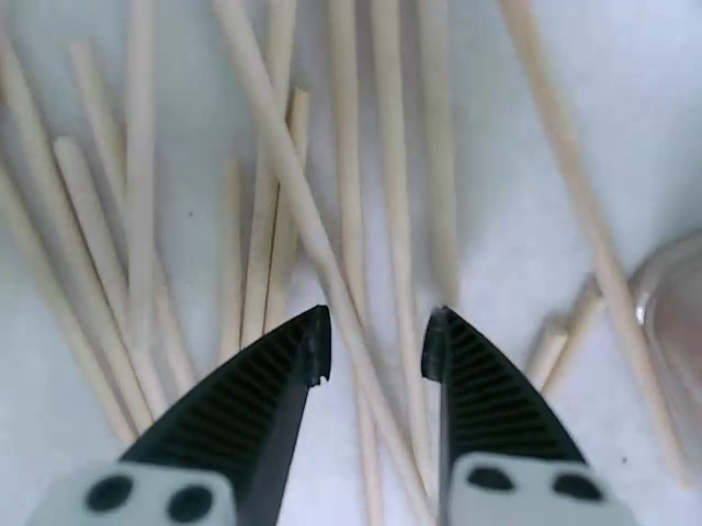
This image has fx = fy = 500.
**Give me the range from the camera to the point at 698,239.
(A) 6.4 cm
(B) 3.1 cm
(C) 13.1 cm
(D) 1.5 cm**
(C)

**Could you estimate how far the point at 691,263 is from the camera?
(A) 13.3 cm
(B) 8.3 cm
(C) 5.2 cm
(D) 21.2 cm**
(A)

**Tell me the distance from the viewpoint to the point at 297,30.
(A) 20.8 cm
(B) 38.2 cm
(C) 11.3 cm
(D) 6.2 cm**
(C)

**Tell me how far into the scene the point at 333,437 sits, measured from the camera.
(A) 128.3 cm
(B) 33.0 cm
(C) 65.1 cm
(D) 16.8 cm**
(D)

